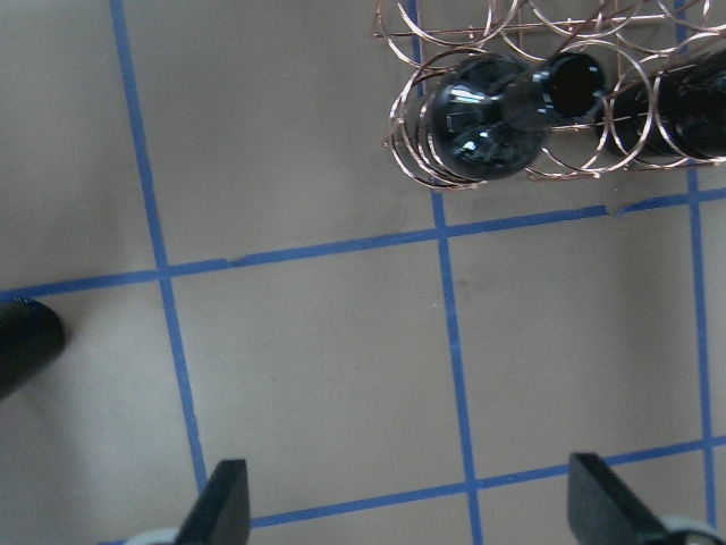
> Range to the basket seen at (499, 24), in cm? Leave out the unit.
44.3
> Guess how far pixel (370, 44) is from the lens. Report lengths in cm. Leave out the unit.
44.0
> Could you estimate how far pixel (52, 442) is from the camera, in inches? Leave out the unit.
18.1
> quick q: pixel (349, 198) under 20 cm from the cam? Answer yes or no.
No
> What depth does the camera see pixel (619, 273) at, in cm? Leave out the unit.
48.3
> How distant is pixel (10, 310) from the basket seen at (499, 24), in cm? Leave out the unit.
45.8
